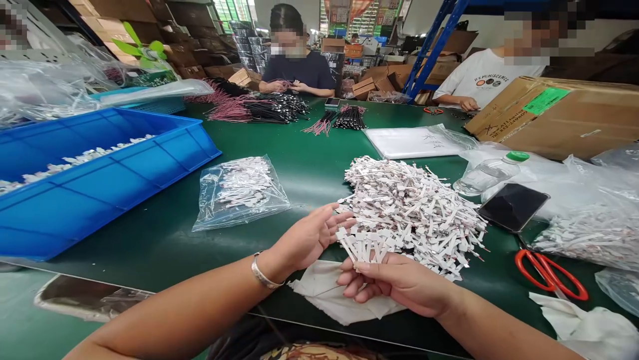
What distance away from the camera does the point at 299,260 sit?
0.655ft

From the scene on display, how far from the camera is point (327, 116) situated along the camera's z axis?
0.745 meters

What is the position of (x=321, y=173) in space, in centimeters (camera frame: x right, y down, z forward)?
(-1.9, -2.6, 72.8)

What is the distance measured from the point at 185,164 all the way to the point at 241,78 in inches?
105.96

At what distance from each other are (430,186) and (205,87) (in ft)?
3.094

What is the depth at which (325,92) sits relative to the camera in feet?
3.298

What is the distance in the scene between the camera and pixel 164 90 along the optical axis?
2.013 feet

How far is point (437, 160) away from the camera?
1.732ft

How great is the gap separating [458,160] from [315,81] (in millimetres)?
1054

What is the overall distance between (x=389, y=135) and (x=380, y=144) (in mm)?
86

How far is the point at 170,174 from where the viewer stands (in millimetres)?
384

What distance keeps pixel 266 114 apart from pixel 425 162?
68.9 centimetres

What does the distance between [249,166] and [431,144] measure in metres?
0.621

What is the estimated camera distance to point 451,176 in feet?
1.509

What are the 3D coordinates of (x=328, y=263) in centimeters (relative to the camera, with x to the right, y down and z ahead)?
(0.4, 19.0, 26.0)

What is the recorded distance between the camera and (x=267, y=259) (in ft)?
0.621

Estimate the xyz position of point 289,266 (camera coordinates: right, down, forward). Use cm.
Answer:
(-4.5, 14.5, 19.2)

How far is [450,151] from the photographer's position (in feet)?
1.695
